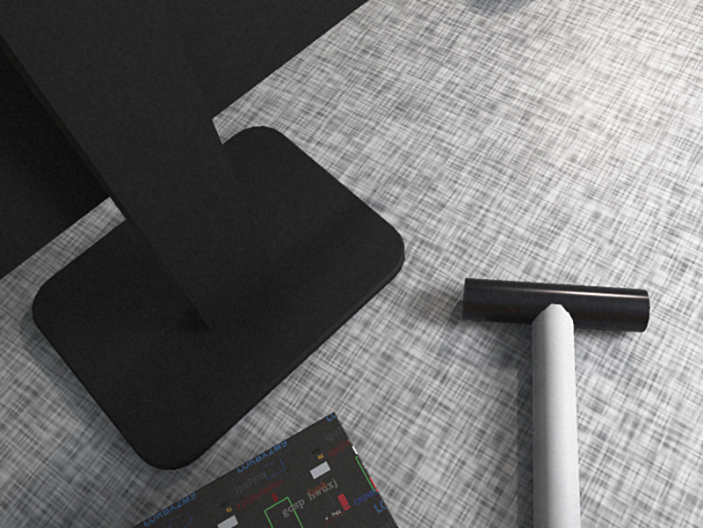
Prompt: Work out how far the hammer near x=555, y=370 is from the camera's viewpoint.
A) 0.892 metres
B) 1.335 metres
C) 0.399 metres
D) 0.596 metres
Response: C)

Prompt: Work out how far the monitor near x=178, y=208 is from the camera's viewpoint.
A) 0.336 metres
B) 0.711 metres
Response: A)

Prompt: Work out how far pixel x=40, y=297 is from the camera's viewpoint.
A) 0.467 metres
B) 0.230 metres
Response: A)

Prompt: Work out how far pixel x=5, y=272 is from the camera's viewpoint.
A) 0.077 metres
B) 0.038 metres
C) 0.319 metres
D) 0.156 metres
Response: C)

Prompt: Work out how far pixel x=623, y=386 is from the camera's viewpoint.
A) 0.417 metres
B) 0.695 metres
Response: A)

